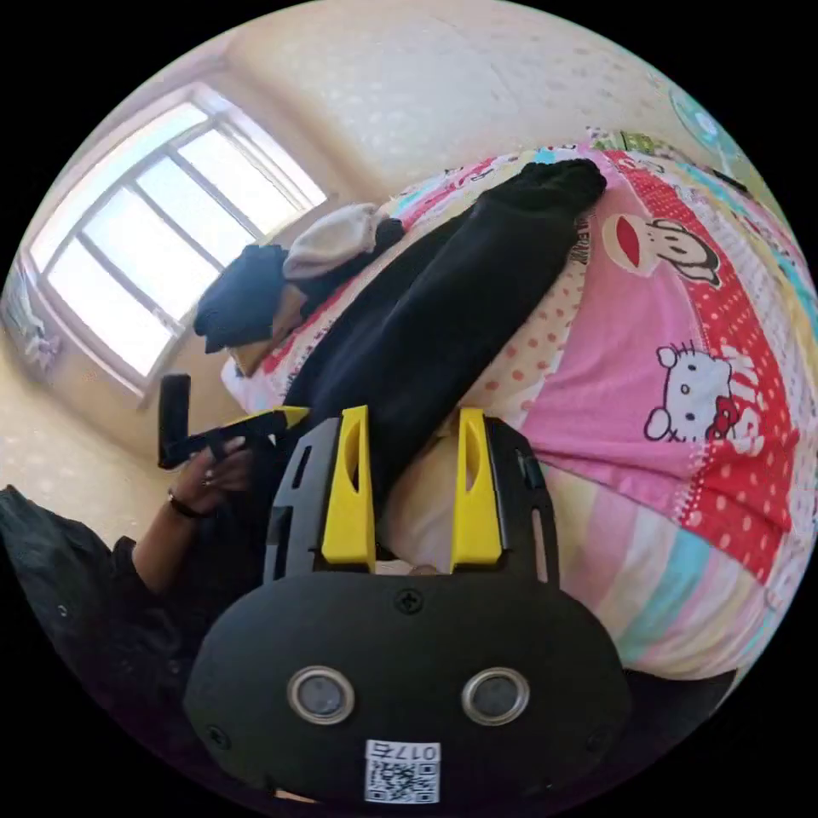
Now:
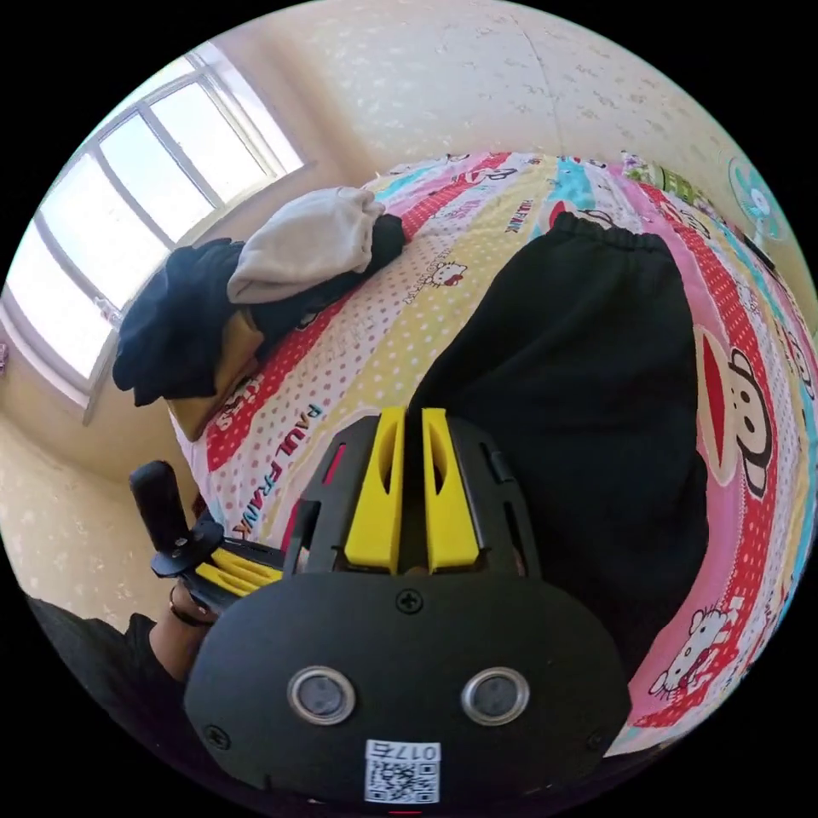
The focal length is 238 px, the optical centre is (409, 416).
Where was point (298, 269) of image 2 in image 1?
[328, 253]
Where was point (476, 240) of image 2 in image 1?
[447, 218]
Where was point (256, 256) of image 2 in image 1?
[301, 248]
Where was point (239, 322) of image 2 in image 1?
[290, 289]
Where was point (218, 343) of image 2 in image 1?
[275, 303]
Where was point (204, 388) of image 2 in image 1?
[263, 334]
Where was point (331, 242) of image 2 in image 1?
[349, 235]
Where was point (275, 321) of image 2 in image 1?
[314, 287]
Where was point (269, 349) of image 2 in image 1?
[310, 307]
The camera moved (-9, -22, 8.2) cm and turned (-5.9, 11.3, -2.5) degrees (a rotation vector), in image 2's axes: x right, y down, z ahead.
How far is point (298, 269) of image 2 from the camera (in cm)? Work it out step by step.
In image 1: (328, 253)
Lens distortion: too large to triangulate
Depth by eye ≈ 31.1 cm
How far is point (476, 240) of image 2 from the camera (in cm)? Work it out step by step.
In image 1: (447, 218)
Lens distortion: too large to triangulate
Depth by eye ≈ 33.6 cm
